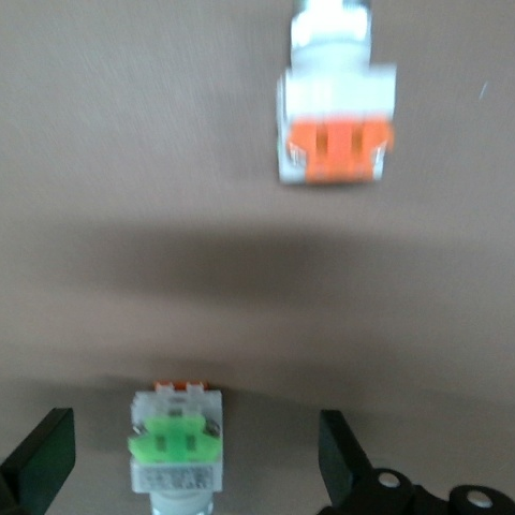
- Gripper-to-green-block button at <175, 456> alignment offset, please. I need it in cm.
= 0.9 left, 1.5 down
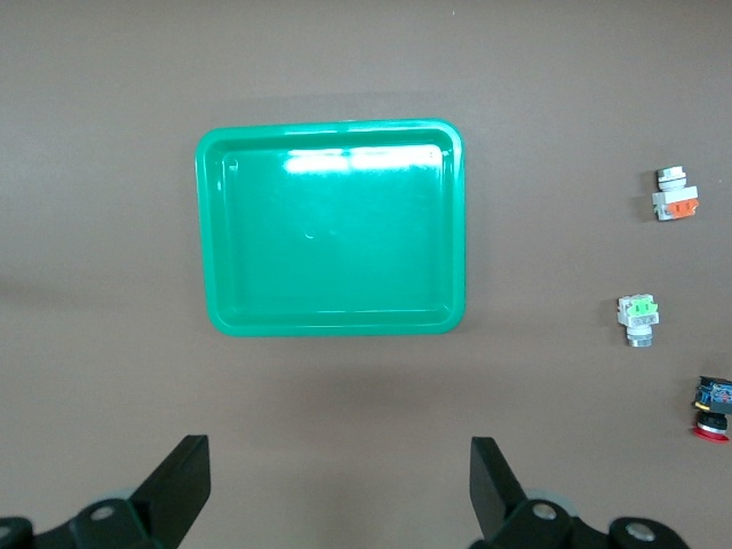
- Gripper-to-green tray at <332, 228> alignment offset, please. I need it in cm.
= 3.9 left, 9.2 up
